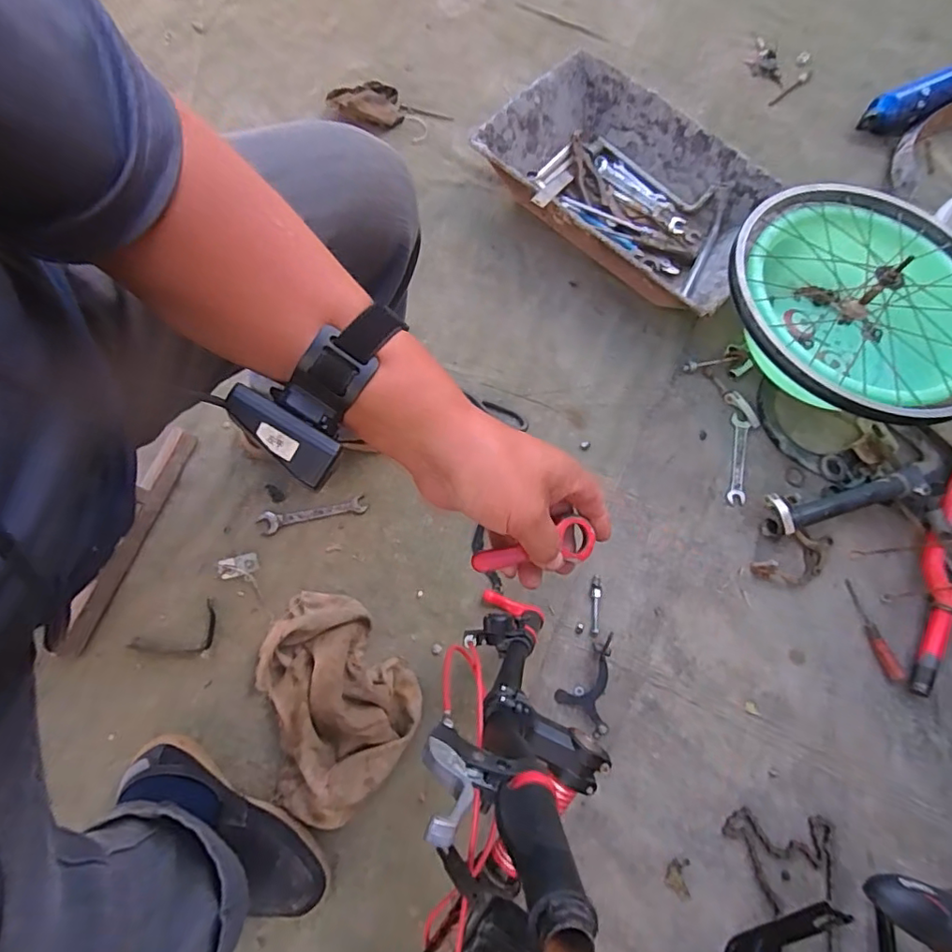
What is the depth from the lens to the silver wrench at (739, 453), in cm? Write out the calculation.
Edge pixels: (739, 414), (734, 507)
Real size across the view ≈ 14.7 cm
Size in the image = √((739 - 734)² + (507 - 414)²) = 93 px
Focal length ≈ 560 px
Depth = focal length · real size / size in the image = 560 · 14.7 / 93 = 88.5 cm
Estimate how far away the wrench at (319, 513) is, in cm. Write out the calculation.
Edge pixels: (261, 525), (366, 500)
Real size across the view ≈ 15.4 cm
Size in the image = √((366 - 261)² + (525 - 500)²) = 108 px
Depth = focal length · real size / size in the image = 560 · 15.4 / 108 = 79.9 cm
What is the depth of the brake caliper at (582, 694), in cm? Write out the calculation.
Edge pixels: (609, 633), (603, 735)
Real size across the view ≈ 13.7 cm
Size in the image = √((609 - 603)² + (735 - 633)²) = 102 px
Depth = focal length · real size / size in the image = 560 · 13.7 / 102 = 75.2 cm
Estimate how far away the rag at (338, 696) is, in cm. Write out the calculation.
Edge pixels: (335, 593), (335, 830)
Real size across the view ≈ 29.7 cm
Size in the image = 830 - 593 = 237 px
Depth = focal length · real size / size in the image = 560 · 29.7 / 237 = 70.2 cm
